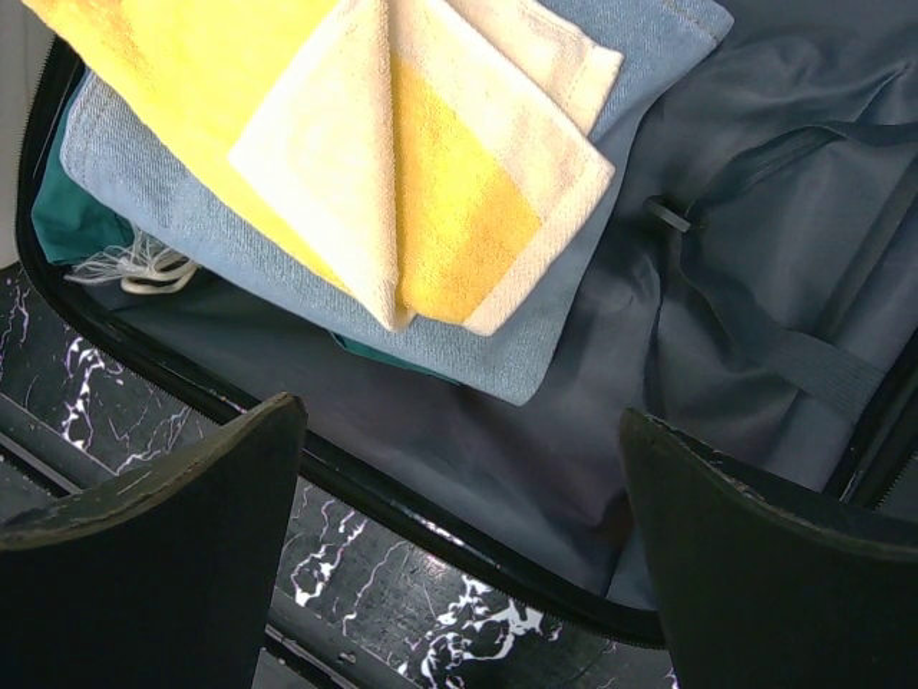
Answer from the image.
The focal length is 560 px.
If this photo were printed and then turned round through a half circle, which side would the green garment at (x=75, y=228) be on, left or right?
right
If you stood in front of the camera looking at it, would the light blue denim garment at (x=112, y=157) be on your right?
yes
